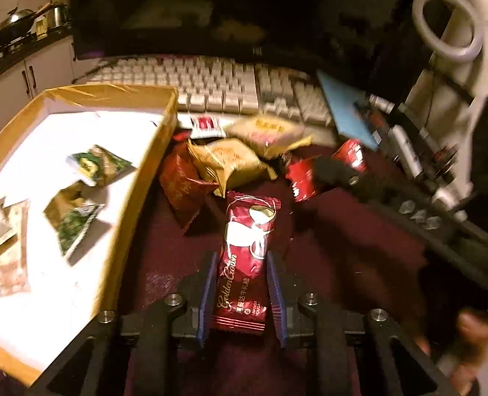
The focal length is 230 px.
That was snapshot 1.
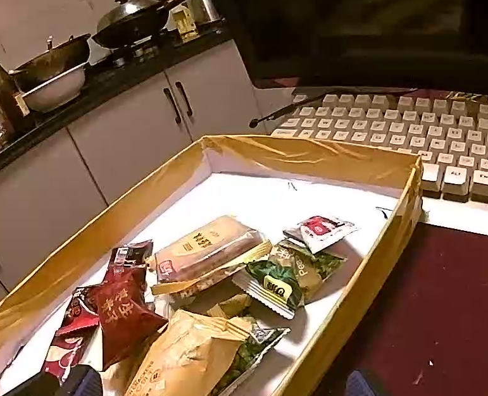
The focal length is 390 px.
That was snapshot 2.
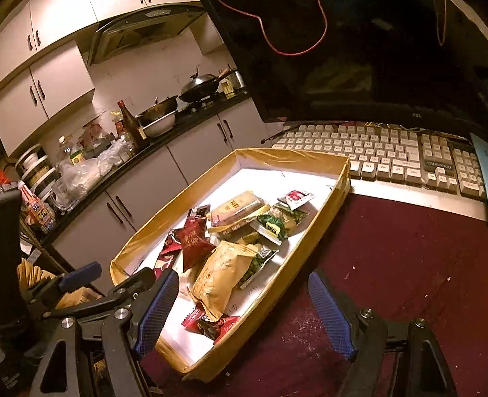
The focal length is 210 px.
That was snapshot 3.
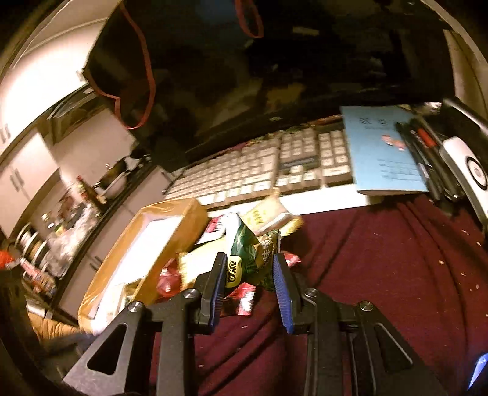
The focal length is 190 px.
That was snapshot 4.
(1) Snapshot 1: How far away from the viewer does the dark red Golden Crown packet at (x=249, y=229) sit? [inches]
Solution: 5.3
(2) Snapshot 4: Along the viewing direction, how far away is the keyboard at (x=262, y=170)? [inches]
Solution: 11.2
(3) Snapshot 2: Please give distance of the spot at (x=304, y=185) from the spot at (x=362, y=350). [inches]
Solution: 7.0
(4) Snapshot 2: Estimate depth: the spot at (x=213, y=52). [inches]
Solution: 53.3
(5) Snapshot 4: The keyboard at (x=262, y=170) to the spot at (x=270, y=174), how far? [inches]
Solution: 0.9
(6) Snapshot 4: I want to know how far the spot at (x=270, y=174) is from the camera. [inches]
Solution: 10.5
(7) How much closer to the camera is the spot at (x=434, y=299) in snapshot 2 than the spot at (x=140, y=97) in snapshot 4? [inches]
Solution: 3.6
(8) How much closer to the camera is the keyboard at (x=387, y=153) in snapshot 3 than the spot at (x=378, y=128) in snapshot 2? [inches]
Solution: 3.4
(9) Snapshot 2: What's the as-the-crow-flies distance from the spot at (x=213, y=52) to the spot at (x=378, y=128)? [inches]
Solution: 44.3
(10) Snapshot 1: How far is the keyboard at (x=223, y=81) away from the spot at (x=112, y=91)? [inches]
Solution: 6.7
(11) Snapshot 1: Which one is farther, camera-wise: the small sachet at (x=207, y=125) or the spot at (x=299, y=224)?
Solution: small sachet at (x=207, y=125)
